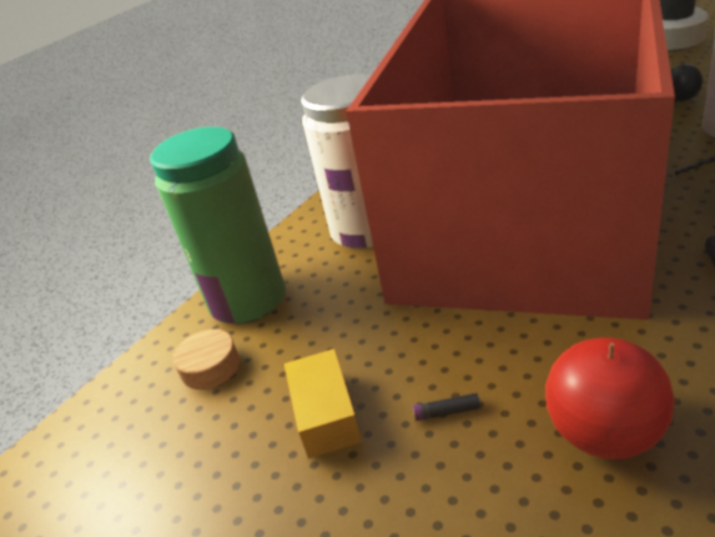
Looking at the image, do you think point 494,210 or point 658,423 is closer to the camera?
point 658,423

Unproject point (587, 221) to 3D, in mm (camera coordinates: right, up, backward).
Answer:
(154, 31, -437)

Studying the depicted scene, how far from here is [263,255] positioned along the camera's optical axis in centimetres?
52.6

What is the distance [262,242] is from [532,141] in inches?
8.80

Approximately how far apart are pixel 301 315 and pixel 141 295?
60.05 inches

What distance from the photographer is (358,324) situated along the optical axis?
0.52 meters

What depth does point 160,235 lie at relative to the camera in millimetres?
2218

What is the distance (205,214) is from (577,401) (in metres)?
0.29

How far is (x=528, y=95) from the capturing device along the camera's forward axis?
0.70 metres

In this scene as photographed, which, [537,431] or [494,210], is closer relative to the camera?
[537,431]

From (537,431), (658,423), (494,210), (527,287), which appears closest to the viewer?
(658,423)

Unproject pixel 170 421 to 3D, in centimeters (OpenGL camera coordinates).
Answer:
(-13.6, -11.1, -47.5)

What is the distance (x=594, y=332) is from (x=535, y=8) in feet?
1.14

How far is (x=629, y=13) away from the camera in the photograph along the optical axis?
620 mm

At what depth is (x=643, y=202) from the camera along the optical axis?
416mm

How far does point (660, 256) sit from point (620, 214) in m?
0.12

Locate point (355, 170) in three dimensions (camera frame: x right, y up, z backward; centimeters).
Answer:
(-0.2, 8.2, -55.1)

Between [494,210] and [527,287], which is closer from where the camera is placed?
[494,210]

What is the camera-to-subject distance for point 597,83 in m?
0.67

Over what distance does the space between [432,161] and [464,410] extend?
16.7 cm

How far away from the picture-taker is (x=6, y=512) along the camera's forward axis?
435 millimetres

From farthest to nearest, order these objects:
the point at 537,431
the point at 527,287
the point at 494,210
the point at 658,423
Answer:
the point at 527,287, the point at 494,210, the point at 537,431, the point at 658,423

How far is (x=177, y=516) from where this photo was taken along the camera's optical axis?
0.41 m
